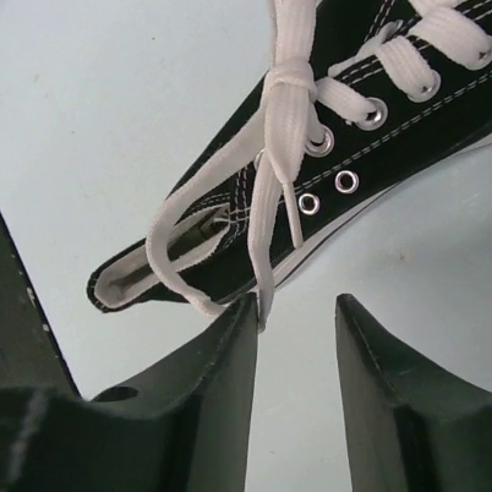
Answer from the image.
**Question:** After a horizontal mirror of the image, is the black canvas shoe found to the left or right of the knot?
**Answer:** left

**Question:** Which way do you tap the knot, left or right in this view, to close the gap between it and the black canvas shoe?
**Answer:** right

